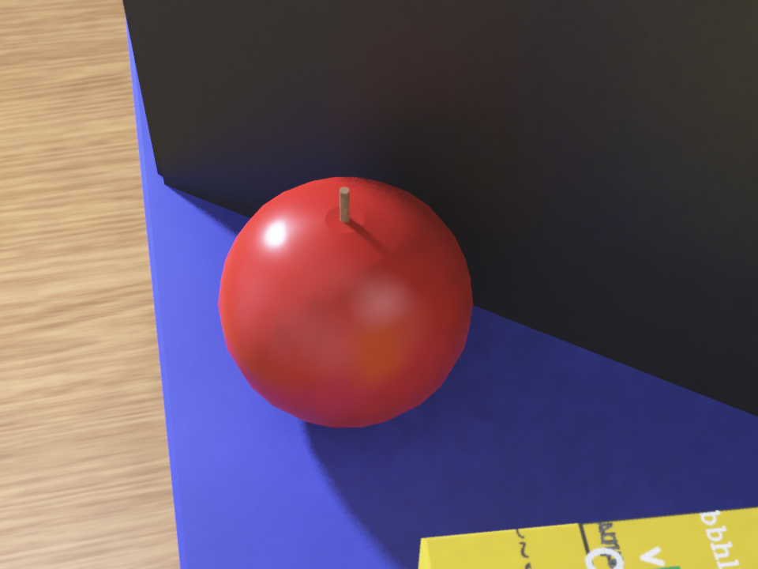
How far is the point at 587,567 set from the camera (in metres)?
0.180

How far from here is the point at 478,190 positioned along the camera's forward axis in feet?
0.958

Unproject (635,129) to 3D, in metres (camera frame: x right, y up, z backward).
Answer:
(0.064, 0.039, -0.252)

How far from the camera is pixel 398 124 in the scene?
28.9 centimetres

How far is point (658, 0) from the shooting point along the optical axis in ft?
0.740

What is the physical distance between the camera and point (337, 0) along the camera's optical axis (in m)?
0.269

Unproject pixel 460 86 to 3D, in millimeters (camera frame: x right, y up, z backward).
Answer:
(22, 53, -269)

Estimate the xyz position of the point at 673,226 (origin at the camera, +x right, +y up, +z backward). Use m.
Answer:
(0.078, 0.015, -0.267)

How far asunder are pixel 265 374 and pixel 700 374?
0.131 metres

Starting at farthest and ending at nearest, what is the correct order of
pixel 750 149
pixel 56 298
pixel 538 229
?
pixel 56 298, pixel 538 229, pixel 750 149

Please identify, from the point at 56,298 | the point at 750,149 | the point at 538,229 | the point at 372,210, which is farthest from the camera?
the point at 56,298

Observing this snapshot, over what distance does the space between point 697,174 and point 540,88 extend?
4.5 cm

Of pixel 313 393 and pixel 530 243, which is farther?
pixel 530 243

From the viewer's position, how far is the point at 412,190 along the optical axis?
0.305 meters

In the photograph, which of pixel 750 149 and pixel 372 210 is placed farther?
pixel 372 210

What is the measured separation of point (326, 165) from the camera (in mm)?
316

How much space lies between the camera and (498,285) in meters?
0.316

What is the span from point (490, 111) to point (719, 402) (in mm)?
115

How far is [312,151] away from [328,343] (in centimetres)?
8.5

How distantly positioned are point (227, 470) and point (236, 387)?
0.029 m

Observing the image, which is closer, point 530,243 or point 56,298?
point 530,243

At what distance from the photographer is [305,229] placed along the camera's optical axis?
0.853ft

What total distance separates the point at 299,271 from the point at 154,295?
0.095 metres
